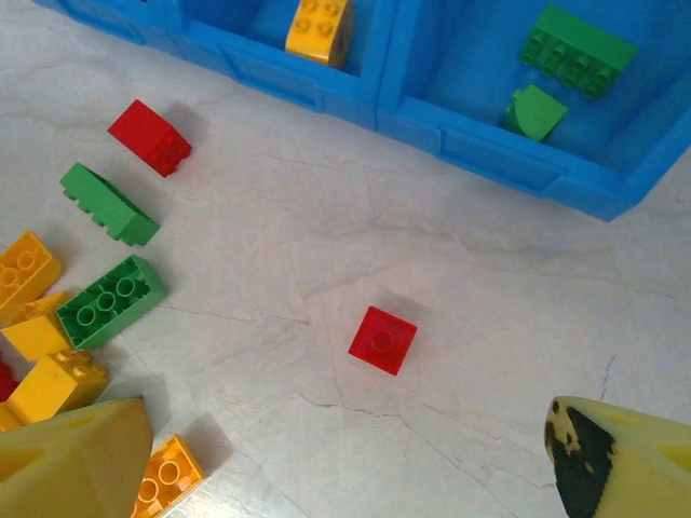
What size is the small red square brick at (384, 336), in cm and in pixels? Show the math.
Actual size ~ 3.1 cm
Opposite edges: (372, 363), (394, 316)
Size in pixels = sqrt((394 - 372)**2 + (363 - 316)**2) = 52 px
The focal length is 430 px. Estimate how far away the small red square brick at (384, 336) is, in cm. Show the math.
Depth = focal length * actual size / size in pixels = 430 * 3.1 / 52 = 25.6 cm
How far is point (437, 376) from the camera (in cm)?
26.6
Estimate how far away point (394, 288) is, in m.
0.281
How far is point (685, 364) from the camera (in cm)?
25.1
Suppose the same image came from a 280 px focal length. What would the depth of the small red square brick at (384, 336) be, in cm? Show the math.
Depth = focal length * actual size / size in pixels = 280 * 3.1 / 52 = 16.7 cm
